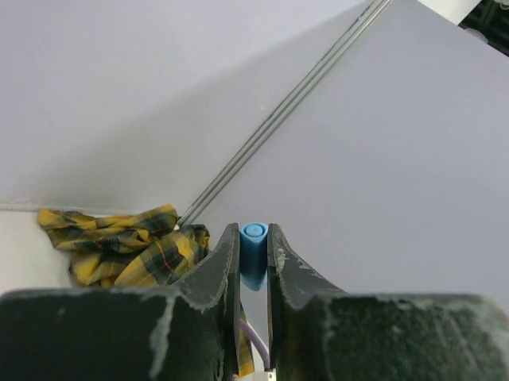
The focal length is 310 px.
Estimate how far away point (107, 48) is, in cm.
47.0
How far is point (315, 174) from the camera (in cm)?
88.6
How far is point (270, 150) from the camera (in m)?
0.95
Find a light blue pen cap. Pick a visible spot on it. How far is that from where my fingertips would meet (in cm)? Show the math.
Where the fingertips would meet: at (254, 229), depth ≈ 14.9 cm
Light blue pen cap: at (253, 233), depth ≈ 13.0 cm
Forward = object depth − fingertip depth = 13.0 − 14.9 = -1.9 cm
Right of the fingertips ≈ 0.0 cm
Down from the fingertips ≈ -0.1 cm
Total distance = √(forward² + right² + down²) = √((-1.9)² + 0.0² + (-0.1)²) = 1.9 cm
